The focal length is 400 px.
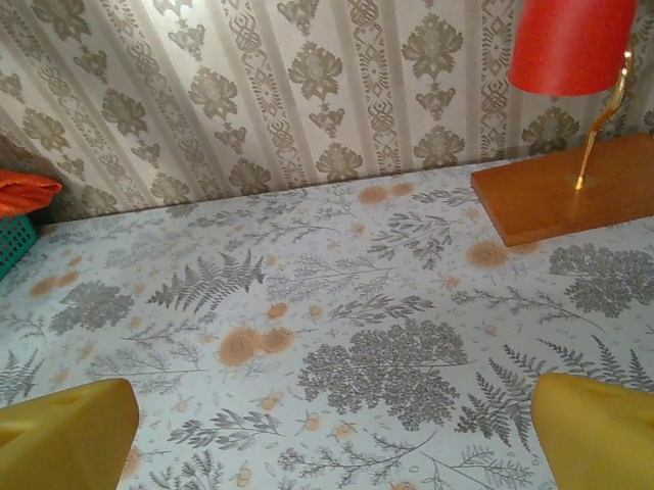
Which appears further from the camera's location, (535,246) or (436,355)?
(535,246)

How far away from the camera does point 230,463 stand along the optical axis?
1.100 ft

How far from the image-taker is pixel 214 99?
531mm

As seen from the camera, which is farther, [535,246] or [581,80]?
[535,246]

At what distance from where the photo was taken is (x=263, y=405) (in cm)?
36.6

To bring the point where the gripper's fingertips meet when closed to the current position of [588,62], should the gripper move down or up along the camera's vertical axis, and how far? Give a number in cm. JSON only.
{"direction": "up", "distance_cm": 17.2}

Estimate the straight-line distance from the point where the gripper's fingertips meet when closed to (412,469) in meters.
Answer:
0.254

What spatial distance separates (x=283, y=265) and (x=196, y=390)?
6.74 inches

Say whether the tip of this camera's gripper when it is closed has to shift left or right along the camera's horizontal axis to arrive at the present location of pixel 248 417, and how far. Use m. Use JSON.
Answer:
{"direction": "left", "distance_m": 0.075}

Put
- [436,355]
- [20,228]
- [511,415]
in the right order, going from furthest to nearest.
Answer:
[20,228]
[436,355]
[511,415]

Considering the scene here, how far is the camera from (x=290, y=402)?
1.187 ft

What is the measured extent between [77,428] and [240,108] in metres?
0.517

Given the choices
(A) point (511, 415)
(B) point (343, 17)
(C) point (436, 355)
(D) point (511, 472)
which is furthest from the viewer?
(B) point (343, 17)

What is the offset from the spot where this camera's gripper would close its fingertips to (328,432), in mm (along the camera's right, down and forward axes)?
(-2, 123, 242)

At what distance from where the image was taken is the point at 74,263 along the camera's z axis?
1.979ft

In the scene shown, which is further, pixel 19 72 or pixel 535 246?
pixel 19 72

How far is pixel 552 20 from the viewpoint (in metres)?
0.290

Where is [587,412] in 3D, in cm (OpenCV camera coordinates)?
(4.9, 3.2, 7.6)

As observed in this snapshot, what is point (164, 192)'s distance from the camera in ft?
2.131

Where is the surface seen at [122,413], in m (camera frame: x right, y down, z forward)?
(-0.047, 0.038, 0.089)

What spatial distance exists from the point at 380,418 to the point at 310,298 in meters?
0.154

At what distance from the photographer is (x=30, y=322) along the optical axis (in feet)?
1.742

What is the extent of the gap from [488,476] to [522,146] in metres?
0.416

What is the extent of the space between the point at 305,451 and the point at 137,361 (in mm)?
225

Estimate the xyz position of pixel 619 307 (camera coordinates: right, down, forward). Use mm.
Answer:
(257, 56, 350)

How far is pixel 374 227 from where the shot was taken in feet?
1.646

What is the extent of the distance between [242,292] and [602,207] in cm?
40.8
